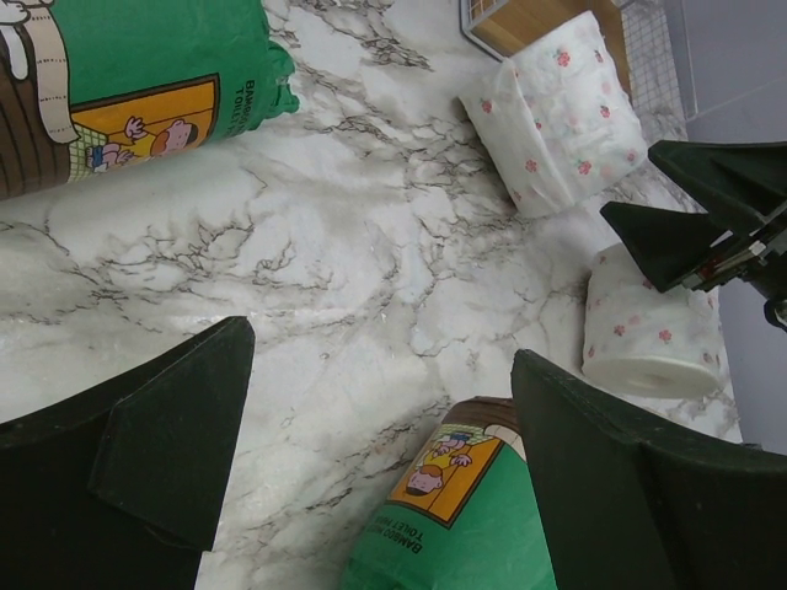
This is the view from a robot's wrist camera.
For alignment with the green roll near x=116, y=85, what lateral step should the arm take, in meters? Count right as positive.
-0.086
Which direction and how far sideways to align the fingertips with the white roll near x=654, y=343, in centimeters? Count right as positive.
+21.3
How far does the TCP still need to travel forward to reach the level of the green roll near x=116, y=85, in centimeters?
7.5
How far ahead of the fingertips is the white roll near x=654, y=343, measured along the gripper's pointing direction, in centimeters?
13.8
